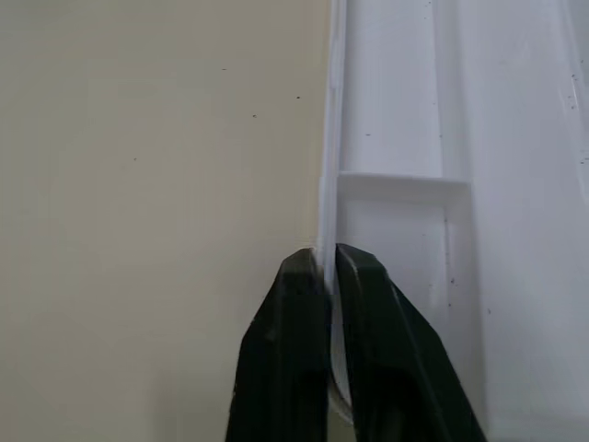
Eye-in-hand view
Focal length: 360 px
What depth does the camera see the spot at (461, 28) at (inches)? approximately 5.1 in
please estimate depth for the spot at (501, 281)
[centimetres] approximately 10.2 cm
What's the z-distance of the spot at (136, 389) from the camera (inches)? approximately 3.6 in
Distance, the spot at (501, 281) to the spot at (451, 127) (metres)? approximately 0.051 m
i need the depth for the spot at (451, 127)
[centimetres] approximately 11.8 cm
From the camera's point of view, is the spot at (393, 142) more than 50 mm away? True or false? true
